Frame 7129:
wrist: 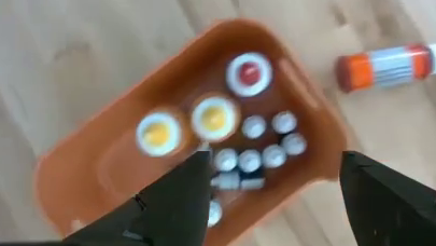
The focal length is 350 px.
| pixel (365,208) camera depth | 9.2 centimeters |
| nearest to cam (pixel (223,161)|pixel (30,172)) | pixel (223,161) |
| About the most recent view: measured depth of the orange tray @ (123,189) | 32.8 centimeters |
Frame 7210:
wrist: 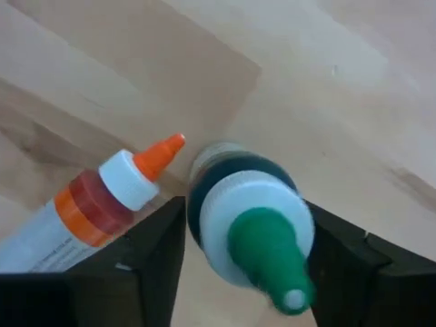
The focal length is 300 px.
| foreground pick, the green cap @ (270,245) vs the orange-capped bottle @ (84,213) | the green cap |
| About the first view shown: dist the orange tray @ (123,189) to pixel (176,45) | 13.8 centimeters |
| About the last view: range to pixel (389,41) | 16.4 centimeters |
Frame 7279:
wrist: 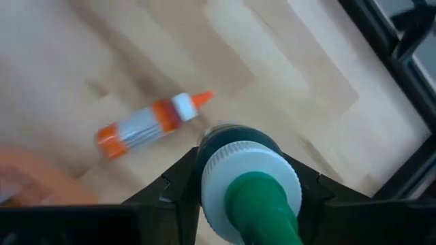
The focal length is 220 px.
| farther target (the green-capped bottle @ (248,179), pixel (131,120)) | pixel (131,120) |
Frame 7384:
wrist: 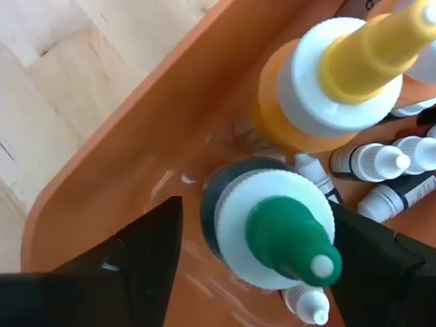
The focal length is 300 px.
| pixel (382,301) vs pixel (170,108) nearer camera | pixel (382,301) |
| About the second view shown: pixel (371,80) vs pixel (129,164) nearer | pixel (129,164) |
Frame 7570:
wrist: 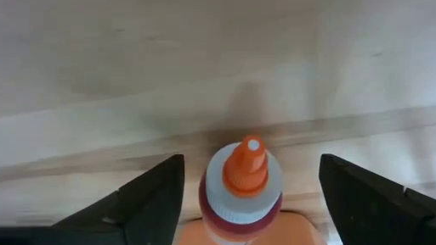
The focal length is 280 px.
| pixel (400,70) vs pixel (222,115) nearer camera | pixel (400,70) |
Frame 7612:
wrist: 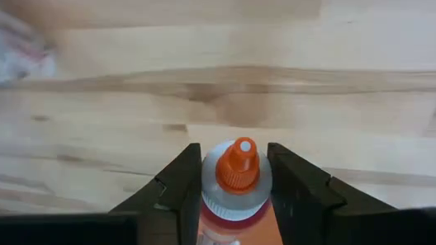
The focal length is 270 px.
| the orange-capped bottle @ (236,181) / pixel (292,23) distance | 9.7 centimeters |
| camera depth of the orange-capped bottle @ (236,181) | 9.2 centimeters |
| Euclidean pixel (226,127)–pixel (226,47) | 7.3 centimeters |
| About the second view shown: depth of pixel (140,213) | 16.4 centimeters |
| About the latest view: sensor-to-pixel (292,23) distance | 14.5 centimeters |
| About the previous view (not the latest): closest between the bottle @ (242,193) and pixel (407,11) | pixel (407,11) |
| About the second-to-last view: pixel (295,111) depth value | 9.3 centimeters |
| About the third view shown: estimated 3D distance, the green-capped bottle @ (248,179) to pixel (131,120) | 17.2 centimeters |
